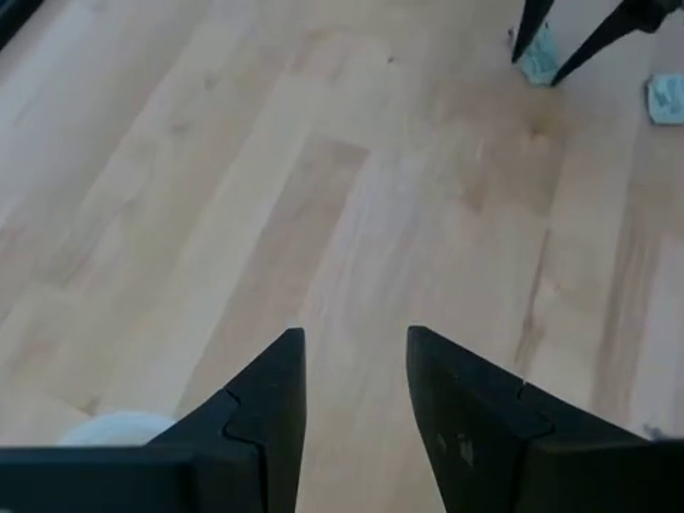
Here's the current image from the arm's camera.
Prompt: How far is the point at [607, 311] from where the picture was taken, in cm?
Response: 31.1 cm.

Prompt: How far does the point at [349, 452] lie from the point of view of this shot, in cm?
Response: 27.4 cm.

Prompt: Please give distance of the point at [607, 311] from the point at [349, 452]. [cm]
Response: 19.1 cm.

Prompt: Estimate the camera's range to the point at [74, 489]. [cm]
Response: 3.4 cm.

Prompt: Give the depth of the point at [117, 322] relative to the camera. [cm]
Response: 30.2 cm.

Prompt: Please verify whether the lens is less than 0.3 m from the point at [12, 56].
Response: No.

